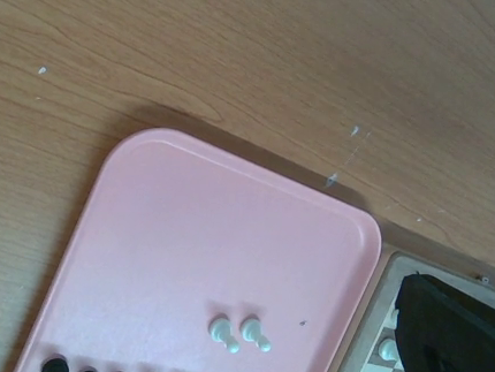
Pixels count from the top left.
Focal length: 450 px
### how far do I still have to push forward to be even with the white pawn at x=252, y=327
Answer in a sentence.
For the fingertips to be even with the white pawn at x=252, y=327, the arm must advance 15.4 centimetres.

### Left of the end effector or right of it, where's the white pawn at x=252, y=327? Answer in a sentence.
To grasp the white pawn at x=252, y=327, the jaws have to slide right.

